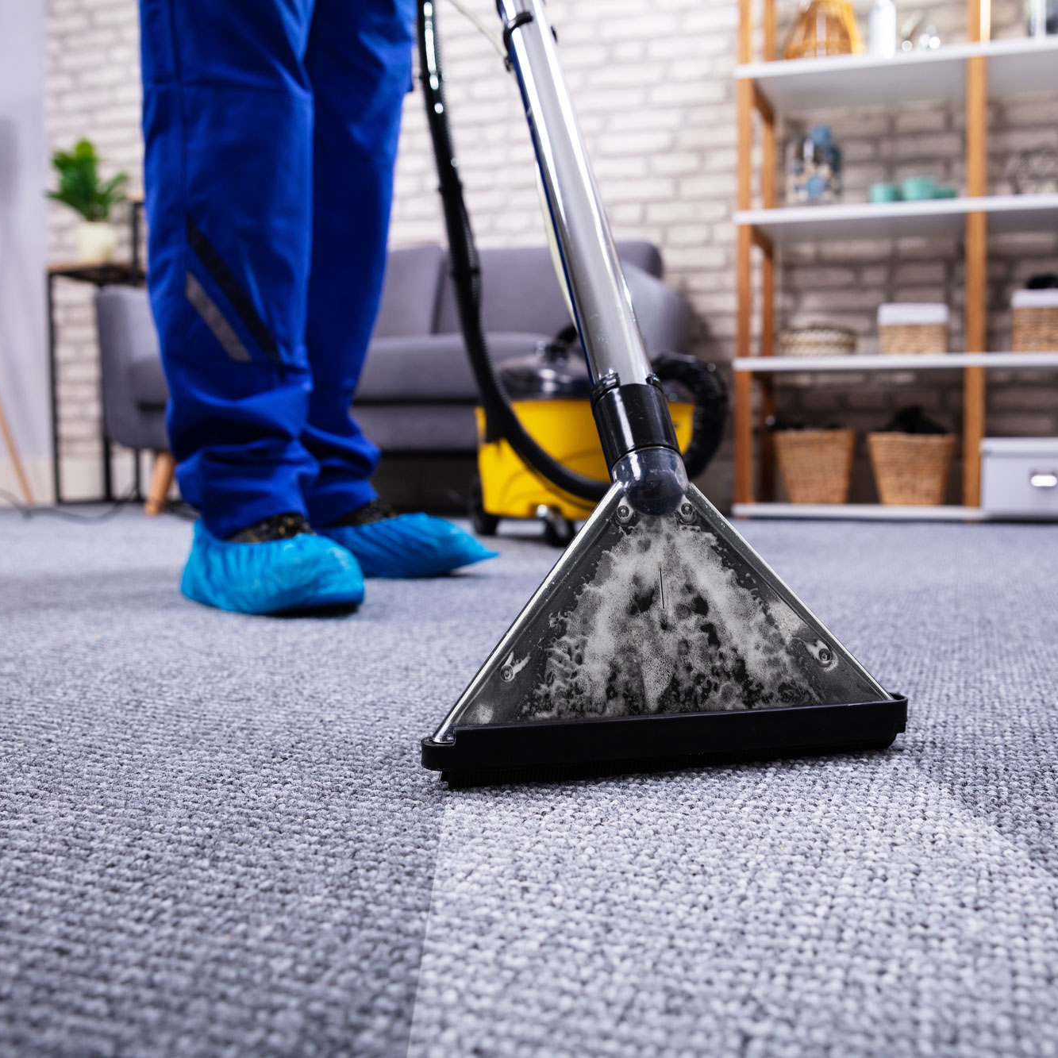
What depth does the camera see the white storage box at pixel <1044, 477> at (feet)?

approx. 9.9 feet

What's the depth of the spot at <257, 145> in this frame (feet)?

approx. 4.7 feet

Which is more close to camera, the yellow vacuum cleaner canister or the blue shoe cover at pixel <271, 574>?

the blue shoe cover

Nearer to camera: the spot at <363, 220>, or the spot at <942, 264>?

the spot at <363, 220>

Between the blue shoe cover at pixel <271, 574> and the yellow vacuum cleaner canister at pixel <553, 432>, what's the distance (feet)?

approx. 3.4 feet

